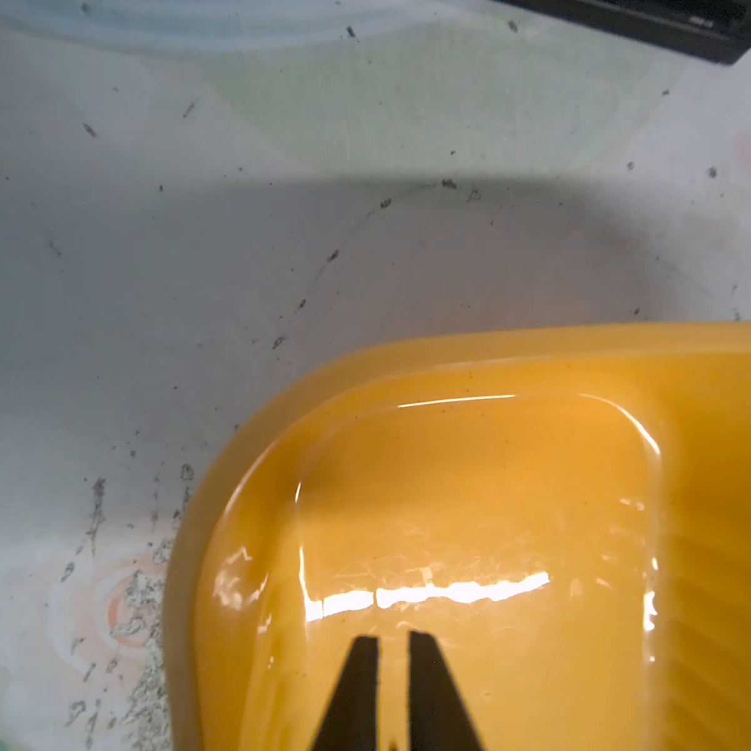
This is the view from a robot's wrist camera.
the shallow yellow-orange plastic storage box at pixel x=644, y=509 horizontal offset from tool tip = Right 0.093 meters.
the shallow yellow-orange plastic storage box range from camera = 0.154 meters.
